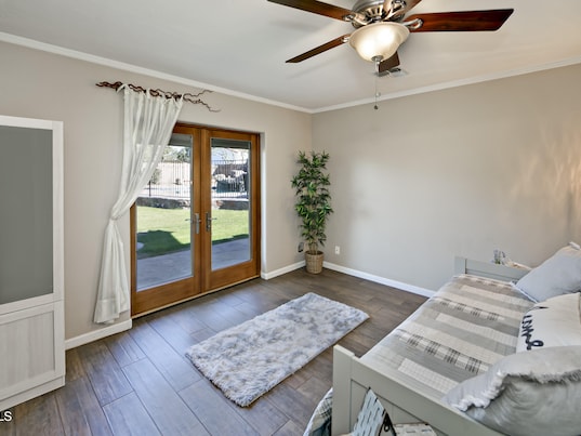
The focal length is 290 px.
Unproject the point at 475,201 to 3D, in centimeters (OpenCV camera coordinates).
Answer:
(214, -19, 338)

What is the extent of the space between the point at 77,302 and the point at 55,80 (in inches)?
76.4

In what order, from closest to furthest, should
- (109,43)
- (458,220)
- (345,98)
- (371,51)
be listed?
(371,51), (109,43), (458,220), (345,98)

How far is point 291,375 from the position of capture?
2.23 m

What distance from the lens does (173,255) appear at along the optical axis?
3.48m

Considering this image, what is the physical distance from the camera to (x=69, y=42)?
2328 mm

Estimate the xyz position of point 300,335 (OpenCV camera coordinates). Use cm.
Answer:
(9, 113, 277)

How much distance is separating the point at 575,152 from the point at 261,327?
347cm

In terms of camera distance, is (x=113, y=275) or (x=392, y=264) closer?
(x=113, y=275)

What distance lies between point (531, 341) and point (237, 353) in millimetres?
2020

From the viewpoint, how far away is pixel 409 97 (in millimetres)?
3757

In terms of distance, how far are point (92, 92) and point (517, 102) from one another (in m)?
4.19

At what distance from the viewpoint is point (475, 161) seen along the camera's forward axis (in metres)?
3.35

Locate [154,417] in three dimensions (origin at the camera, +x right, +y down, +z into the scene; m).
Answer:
(-0.88, 1.28, 1.84)

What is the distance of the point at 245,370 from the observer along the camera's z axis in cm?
225

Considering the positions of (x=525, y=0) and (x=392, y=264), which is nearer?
(x=525, y=0)

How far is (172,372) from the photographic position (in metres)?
2.25

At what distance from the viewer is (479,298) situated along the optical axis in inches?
87.5

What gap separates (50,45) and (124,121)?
746mm

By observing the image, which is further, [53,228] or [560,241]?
[560,241]

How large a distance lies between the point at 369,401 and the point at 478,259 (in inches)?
119

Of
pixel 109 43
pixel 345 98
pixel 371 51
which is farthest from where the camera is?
pixel 345 98

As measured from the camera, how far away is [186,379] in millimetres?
2177
